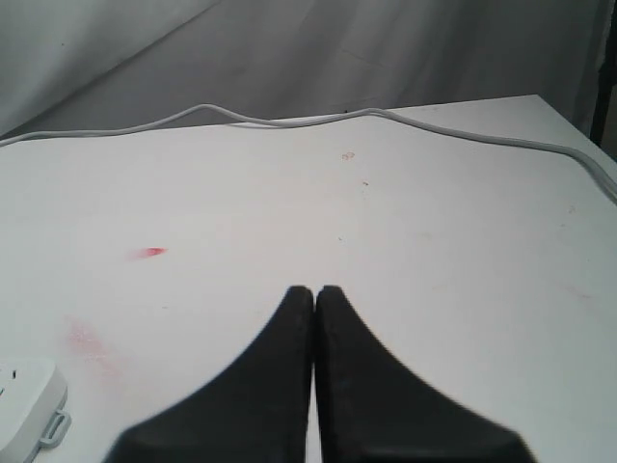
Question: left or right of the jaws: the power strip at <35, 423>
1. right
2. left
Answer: 2

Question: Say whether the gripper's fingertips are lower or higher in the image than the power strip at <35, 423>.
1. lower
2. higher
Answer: 2

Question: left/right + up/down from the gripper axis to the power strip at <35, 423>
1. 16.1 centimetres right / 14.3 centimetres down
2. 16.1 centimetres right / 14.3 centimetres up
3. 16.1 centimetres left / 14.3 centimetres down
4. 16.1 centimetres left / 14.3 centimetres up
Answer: 3

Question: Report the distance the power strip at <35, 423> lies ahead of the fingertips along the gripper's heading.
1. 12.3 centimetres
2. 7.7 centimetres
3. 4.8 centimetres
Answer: 1

